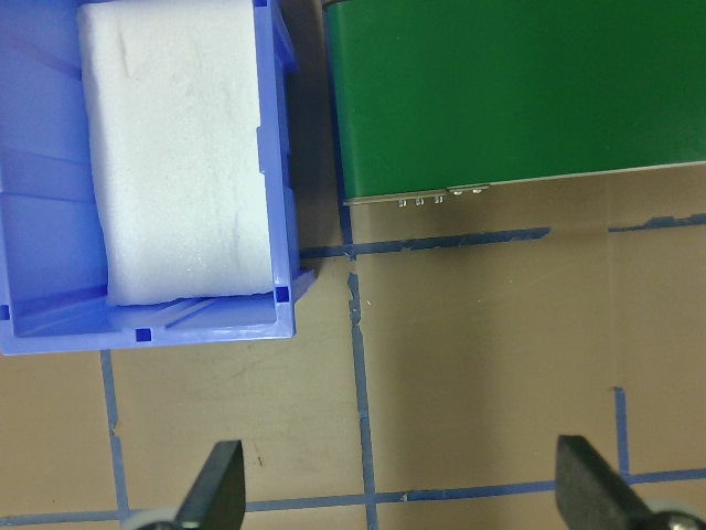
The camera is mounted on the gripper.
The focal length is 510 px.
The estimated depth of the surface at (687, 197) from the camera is 46 cm.
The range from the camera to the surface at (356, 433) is 49 cm.
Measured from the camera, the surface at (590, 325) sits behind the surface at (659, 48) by 9 cm.
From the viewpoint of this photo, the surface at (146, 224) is 44 cm away.
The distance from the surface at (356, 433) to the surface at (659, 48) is 41 cm.
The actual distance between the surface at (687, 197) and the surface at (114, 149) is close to 51 cm.
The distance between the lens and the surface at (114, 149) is 44 cm.
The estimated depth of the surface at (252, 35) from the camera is 43 cm.
